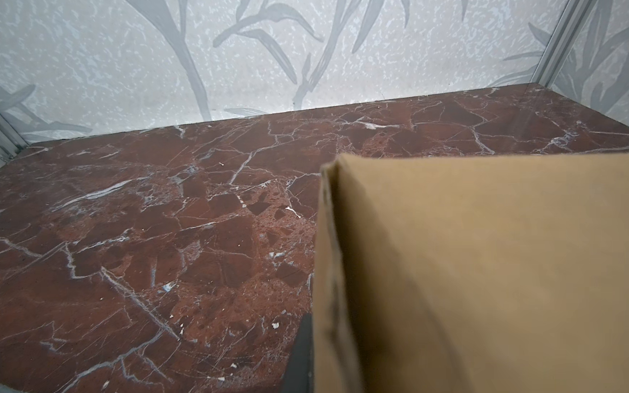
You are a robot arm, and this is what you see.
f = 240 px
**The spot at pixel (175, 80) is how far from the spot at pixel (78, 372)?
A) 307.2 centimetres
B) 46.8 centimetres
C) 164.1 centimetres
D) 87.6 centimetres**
B)

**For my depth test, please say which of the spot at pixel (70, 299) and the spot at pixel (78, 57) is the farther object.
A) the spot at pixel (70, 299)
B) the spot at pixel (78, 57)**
B)

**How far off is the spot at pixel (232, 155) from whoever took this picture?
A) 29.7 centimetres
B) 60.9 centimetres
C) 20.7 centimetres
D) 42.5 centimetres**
D)

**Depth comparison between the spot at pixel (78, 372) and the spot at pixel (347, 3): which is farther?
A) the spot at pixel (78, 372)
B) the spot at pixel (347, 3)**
B)

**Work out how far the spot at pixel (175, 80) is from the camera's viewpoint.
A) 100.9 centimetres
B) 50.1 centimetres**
B)

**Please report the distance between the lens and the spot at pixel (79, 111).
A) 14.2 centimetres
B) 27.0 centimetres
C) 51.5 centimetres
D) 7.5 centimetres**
C)

